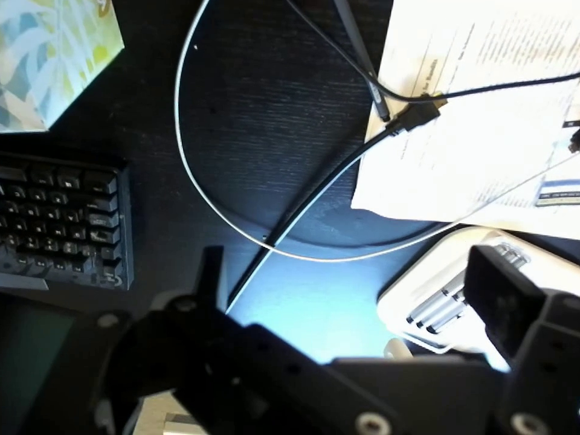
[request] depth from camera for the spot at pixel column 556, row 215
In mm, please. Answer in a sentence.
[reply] It's about 426mm away.
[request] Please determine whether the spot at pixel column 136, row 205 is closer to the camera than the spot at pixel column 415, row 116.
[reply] no
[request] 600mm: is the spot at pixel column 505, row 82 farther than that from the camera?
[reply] no
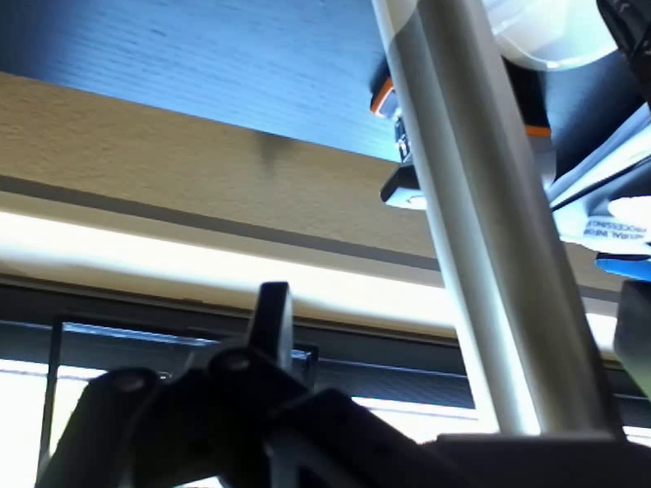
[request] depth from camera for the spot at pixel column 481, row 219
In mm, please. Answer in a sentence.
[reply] It's about 159mm away.
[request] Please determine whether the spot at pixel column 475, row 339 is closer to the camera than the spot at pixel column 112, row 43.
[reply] yes
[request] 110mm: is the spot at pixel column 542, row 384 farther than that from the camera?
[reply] yes
